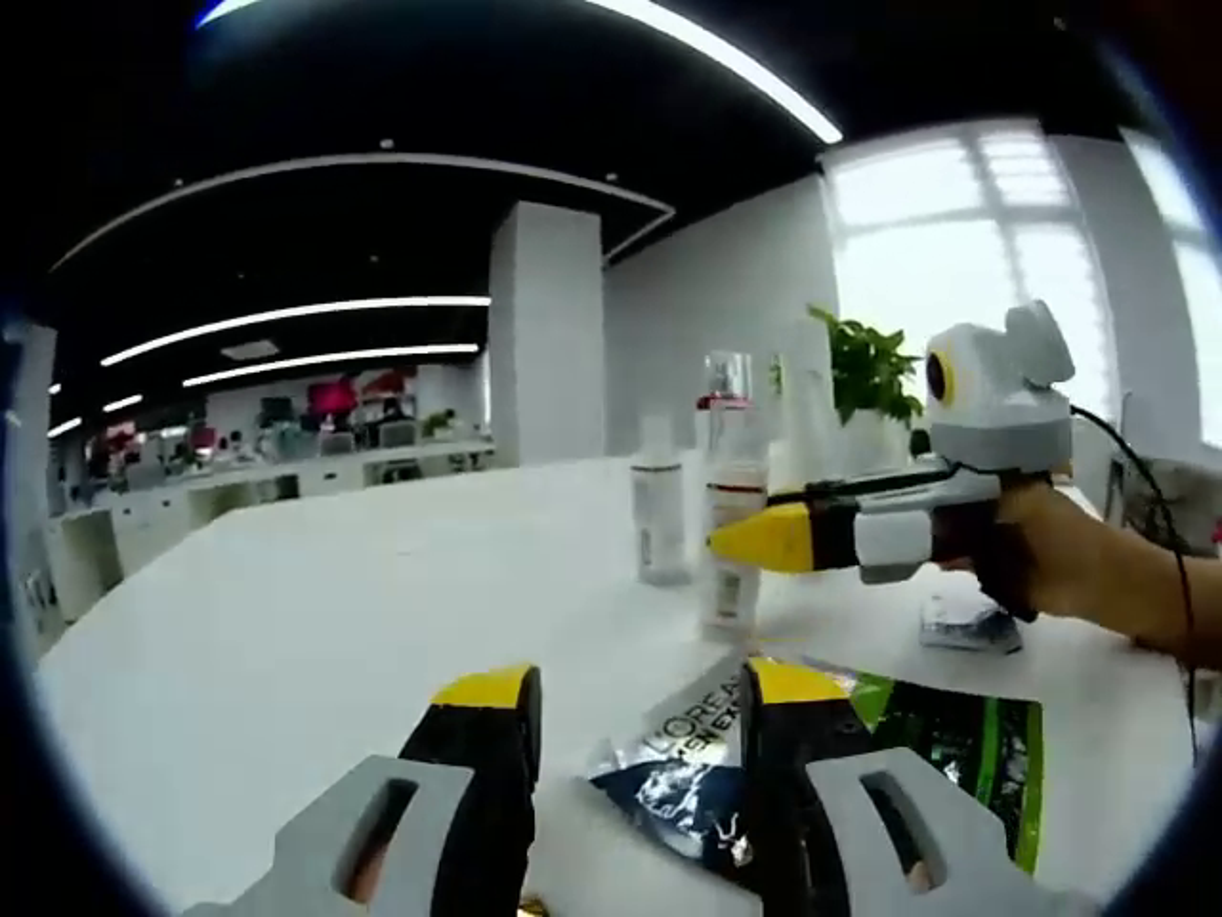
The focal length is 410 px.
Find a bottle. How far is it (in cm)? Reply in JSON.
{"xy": [655, 467], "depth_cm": 27.0}
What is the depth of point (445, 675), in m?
0.17
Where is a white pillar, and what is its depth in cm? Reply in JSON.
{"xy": [545, 316], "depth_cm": 264.9}
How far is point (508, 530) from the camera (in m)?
0.43
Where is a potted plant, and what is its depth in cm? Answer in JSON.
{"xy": [871, 367], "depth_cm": 76.0}
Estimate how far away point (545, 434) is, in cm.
277.7
